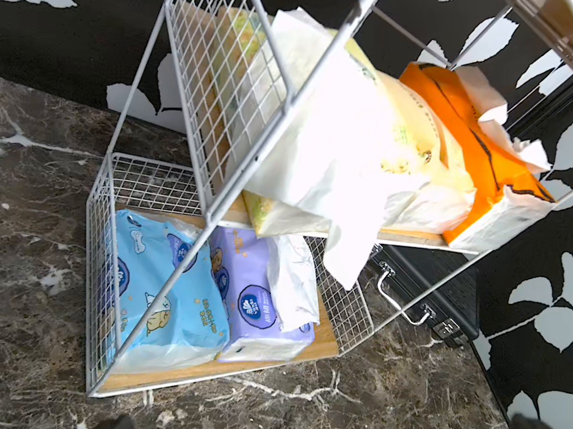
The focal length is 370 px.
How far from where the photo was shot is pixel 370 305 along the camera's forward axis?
2.006ft

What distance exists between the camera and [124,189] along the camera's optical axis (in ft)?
1.545

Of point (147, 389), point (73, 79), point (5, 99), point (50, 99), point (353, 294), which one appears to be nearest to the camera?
point (147, 389)

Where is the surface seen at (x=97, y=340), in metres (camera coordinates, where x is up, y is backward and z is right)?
(-0.103, -0.340, -0.161)

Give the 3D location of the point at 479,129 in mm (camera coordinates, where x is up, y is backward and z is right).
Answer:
(66, -293, 161)

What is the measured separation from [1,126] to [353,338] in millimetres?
491

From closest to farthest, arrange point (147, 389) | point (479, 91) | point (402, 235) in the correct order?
point (402, 235)
point (479, 91)
point (147, 389)

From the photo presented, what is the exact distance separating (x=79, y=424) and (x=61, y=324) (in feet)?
0.273

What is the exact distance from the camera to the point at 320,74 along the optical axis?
5.45 inches

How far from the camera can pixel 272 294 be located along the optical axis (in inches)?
15.51

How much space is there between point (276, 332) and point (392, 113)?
0.254m

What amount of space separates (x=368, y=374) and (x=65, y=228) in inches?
16.33

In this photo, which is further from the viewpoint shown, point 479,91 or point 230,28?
point 479,91

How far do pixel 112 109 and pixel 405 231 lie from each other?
1.554ft

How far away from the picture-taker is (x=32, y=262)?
374mm

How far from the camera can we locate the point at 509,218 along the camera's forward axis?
286 millimetres

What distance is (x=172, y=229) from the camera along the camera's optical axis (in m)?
0.414

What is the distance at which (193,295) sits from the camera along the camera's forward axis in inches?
14.94

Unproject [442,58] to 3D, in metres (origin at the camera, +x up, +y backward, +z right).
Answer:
(0.249, -0.611, 0.266)

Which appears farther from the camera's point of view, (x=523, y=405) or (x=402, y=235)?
(x=523, y=405)

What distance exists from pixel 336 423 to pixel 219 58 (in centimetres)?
40.8

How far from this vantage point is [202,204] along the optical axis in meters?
0.197

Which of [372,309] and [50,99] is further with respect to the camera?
[372,309]
